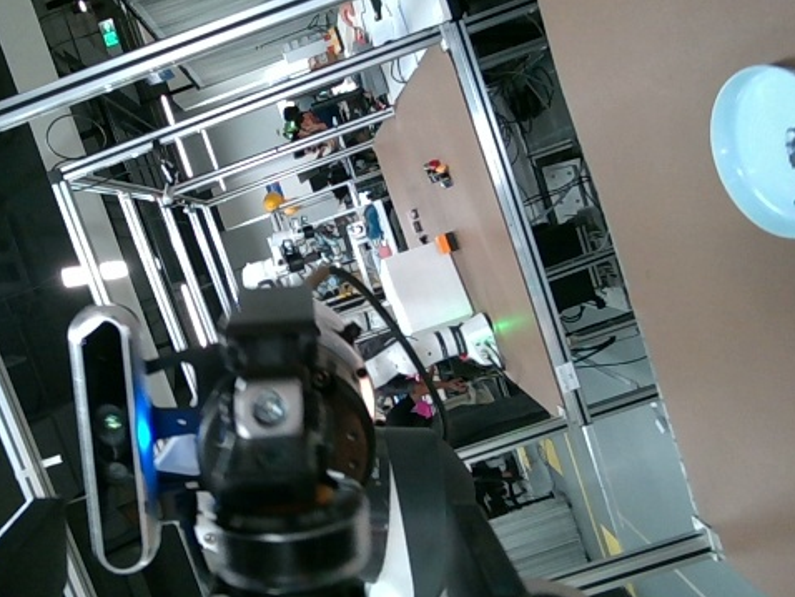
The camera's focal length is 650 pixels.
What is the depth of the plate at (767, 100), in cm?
70.1
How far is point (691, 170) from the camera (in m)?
0.84
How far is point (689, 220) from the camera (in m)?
0.89
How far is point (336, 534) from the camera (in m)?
0.19
